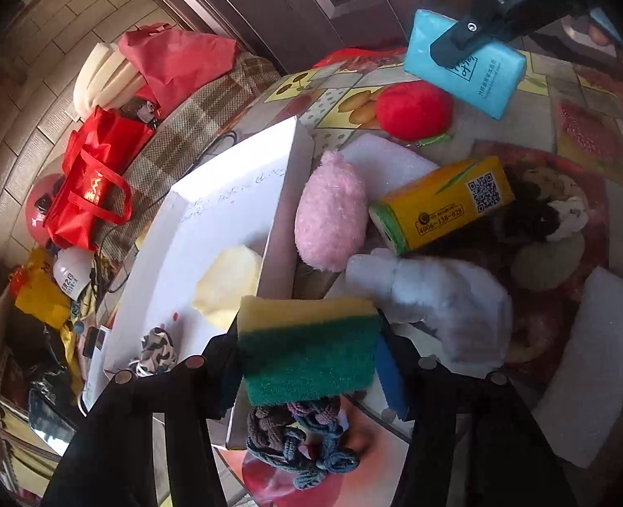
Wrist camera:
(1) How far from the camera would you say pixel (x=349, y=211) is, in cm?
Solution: Around 14 centimetres.
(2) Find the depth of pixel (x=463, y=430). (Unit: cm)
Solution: Around 8 centimetres.
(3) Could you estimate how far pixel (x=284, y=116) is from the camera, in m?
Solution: Around 0.38 metres.
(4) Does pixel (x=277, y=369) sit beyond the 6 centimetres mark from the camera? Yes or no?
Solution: Yes.
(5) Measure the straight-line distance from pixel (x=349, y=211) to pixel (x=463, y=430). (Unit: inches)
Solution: Around 5 inches.
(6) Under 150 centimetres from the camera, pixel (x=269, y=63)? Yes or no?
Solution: Yes.
